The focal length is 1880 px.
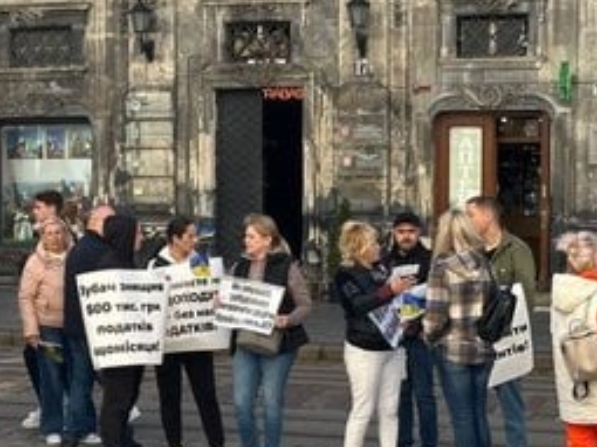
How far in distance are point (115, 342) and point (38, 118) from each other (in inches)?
665

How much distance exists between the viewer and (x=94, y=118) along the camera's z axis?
28210mm

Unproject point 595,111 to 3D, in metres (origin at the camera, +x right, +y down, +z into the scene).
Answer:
(4.09, -1.55, 26.31)

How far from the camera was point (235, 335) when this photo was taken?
12.0 metres

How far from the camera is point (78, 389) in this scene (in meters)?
13.0

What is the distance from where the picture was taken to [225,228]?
91.5 feet

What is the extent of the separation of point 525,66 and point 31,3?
7.54m

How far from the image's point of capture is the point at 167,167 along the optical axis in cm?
2798

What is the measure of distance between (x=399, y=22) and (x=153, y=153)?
4168mm

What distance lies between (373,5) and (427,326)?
16359 mm

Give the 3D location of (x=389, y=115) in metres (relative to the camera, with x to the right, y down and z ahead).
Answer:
(1.30, -1.54, 27.01)

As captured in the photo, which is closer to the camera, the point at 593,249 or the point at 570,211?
the point at 593,249

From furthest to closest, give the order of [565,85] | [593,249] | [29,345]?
1. [565,85]
2. [29,345]
3. [593,249]

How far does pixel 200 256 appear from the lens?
12.8 meters

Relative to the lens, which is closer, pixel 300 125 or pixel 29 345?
pixel 29 345

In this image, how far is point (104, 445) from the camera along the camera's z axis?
1197cm

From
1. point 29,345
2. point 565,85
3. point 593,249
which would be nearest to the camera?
point 593,249

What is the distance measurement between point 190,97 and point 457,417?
17.2 m

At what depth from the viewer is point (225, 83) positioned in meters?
27.7

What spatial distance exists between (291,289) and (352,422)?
36.6 inches

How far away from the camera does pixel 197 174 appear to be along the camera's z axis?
27841 millimetres

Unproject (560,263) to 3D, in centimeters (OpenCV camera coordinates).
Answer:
(359, 55, 2615)

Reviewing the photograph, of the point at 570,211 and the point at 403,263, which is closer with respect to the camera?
the point at 403,263
